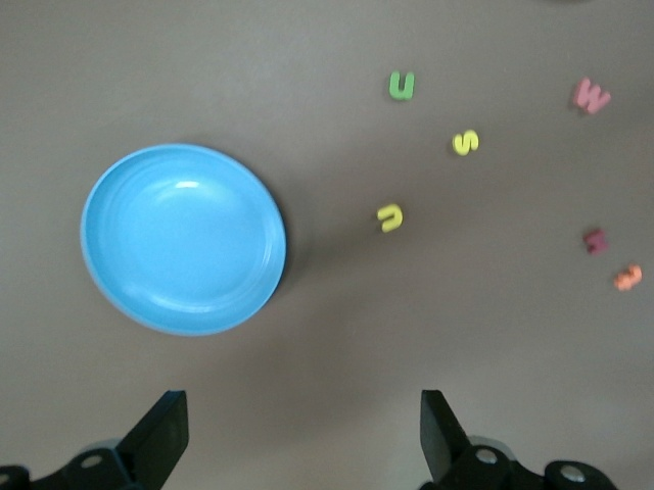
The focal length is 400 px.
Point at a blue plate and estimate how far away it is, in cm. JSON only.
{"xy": [182, 232], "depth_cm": 40.5}
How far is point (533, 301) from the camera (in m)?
0.47
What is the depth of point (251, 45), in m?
0.36
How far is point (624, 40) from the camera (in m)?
0.39
